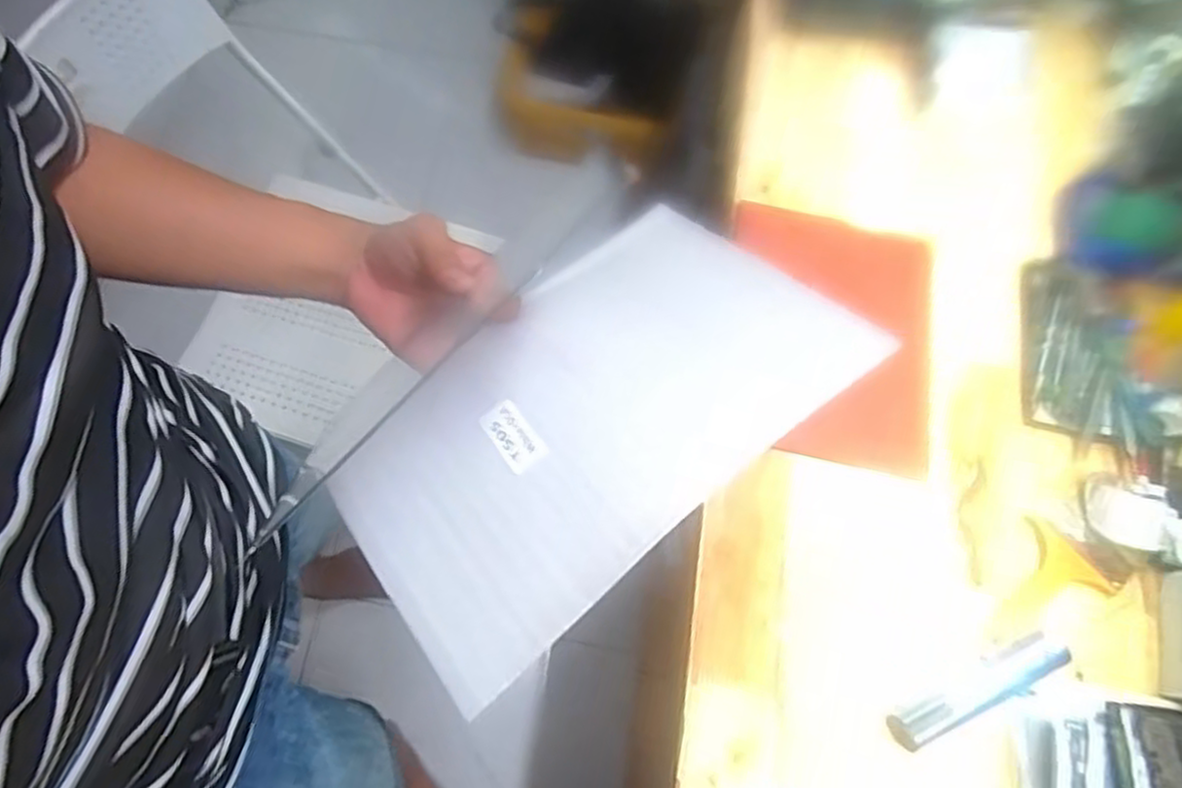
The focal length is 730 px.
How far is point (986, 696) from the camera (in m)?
0.57
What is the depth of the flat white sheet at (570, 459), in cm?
37.8
